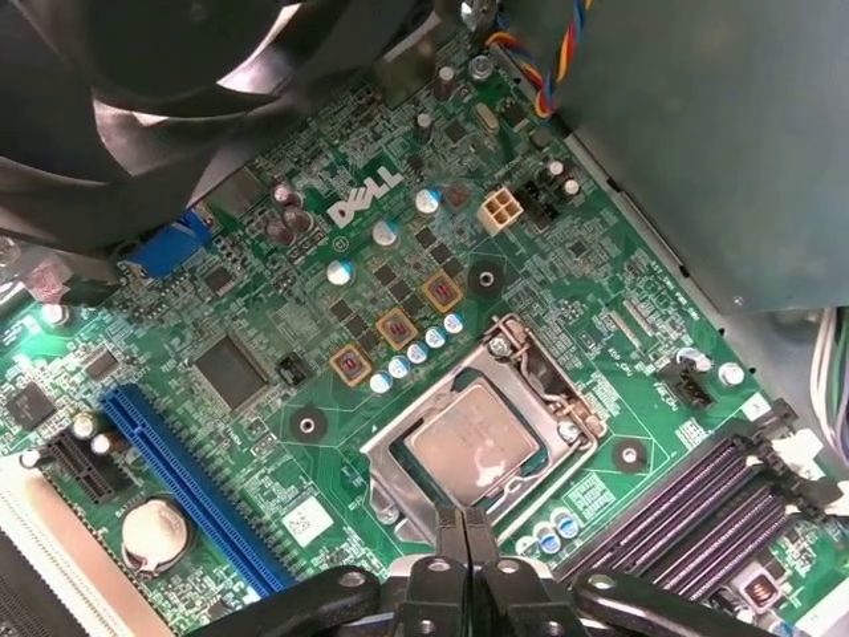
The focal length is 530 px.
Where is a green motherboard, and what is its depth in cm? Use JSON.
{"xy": [265, 304], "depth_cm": 16.5}
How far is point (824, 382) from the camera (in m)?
0.167
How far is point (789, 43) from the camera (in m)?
0.096
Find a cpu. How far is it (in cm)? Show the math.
Position in the image: (474, 449)
Edges: (434, 478), (513, 412)
Size in pixels = sqrt((513 - 434)**2 + (478 - 412)**2) = 103 px
True size ~ 3.2 cm
Distance = focal length * true size / size in pixels = 530 * 3.2 / 103 = 16.5 cm
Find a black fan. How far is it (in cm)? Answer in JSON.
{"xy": [200, 80], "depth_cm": 8.5}
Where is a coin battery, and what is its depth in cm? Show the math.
Position in the image: (157, 531)
Edges: (125, 562), (181, 511)
Size in pixels = sqrt((181 - 125)**2 + (562 - 511)**2) = 76 px
True size ~ 2.2 cm
Distance = focal length * true size / size in pixels = 530 * 2.2 / 76 = 15.3 cm
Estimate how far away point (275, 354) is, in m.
0.165
